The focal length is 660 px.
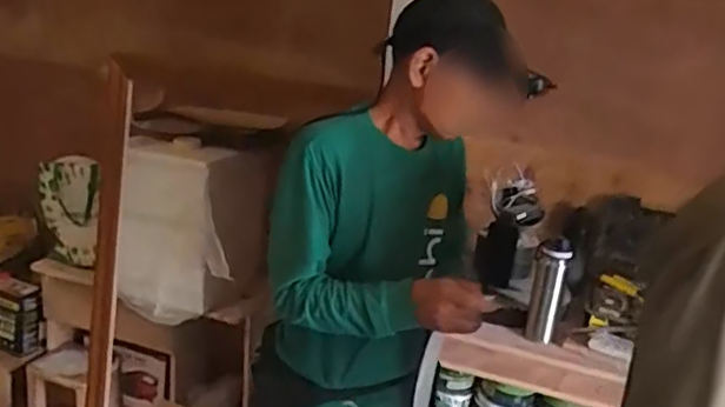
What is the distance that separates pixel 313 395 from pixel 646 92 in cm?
128.9

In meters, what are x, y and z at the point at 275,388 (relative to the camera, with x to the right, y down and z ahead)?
(-0.166, 0.355, 1.270)

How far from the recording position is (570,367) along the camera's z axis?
1.582 meters

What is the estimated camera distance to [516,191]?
5.710 ft

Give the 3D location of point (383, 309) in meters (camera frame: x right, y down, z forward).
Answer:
(0.033, 0.169, 1.050)

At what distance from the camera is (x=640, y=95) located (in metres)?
1.877

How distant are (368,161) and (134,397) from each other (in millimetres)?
1850

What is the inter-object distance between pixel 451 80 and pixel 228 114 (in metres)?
1.216

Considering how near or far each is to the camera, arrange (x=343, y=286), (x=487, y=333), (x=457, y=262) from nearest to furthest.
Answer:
(x=343, y=286)
(x=457, y=262)
(x=487, y=333)

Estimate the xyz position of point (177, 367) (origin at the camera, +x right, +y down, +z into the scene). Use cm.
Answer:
(-66.9, 59.3, 239.3)

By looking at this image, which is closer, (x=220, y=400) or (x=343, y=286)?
(x=343, y=286)

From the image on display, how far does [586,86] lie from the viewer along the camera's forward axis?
1.886 meters

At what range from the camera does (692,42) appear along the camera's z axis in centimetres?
179.0

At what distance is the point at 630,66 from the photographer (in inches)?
72.86

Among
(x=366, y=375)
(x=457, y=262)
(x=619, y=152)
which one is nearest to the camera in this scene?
(x=366, y=375)

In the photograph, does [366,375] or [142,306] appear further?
[142,306]

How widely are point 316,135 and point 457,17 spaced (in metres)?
0.300

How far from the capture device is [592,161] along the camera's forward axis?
194.9 cm

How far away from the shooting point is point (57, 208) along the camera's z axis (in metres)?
2.241

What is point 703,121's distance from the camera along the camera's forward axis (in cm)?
186.4

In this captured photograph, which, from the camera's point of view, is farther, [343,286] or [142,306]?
[142,306]

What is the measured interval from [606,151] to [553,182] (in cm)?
17.9

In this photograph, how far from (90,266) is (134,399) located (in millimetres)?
596
